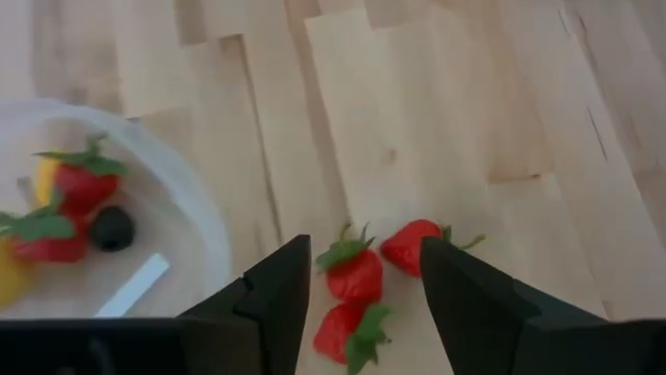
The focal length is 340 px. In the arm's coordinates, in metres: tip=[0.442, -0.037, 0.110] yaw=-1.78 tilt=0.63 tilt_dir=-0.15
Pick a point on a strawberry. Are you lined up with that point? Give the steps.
Strawberry: at (350, 261)
Going straight down, the gripper lands at: (361, 263)
Gap right in the picture ≈ -0.005 m
Gap up in the picture ≈ 0.001 m
Picture right, in the arm's axes = (cos(yaw), sin(yaw)) = (cos(-1.78), sin(-1.78)) = (-0.208, -0.978)
Picture up, in the arm's axes = (-sin(yaw), cos(yaw)) = (0.978, -0.208)
Move = gap right × picture right + gap up × picture up = -0.005 × (-0.208, -0.978) + 0.001 × (0.978, -0.208) = (0.002, 0.005) m
Target = tip + move = (0.442, -0.037) + (0.002, 0.005) = (0.444, -0.032) m
Length of the move = √(0.002² + 0.005²) = 0.005 m
Lined up (within 0.02 m)? 0.005 < 0.02, so yes
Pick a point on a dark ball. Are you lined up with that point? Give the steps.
Dark ball: at (111, 227)
Going straight down, the gripper lands at: (361, 263)
Gap right in the picture ≈ -0.137 m
Gap up in the picture ≈ 0.020 m
Picture right, in the arm's axes = (cos(yaw), sin(yaw)) = (cos(-1.78), sin(-1.78)) = (-0.208, -0.978)
Picture up, in the arm's axes = (-sin(yaw), cos(yaw)) = (0.978, -0.208)
Move = gap right × picture right + gap up × picture up = -0.137 × (-0.208, -0.978) + 0.020 × (0.978, -0.208) = (0.048, 0.130) m
Target = tip + move = (0.442, -0.037) + (0.048, 0.130) = (0.490, 0.093) m
Length of the move = √(0.048² + 0.130²) = 0.139 m
Lined up (within 0.02 m)? 0.139 ≥ 0.02, so no
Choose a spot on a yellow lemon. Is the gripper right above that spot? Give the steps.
Yellow lemon: at (17, 270)
Going straight down, the gripper lands at: (361, 263)
Gap right in the picture ≈ -0.177 m
Gap up in the picture ≈ -0.004 m
Picture right, in the arm's axes = (cos(yaw), sin(yaw)) = (cos(-1.78), sin(-1.78)) = (-0.208, -0.978)
Picture up, in the arm's axes = (-sin(yaw), cos(yaw)) = (0.978, -0.208)
Move = gap right × picture right + gap up × picture up = -0.177 × (-0.208, -0.978) + (-0.004) × (0.978, -0.208) = (0.033, 0.174) m
Target = tip + move = (0.442, -0.037) + (0.033, 0.174) = (0.475, 0.137) m
Length of the move = √(0.033² + 0.174²) = 0.177 m
Lined up (within 0.02 m)? 0.177 ≥ 0.02, so no
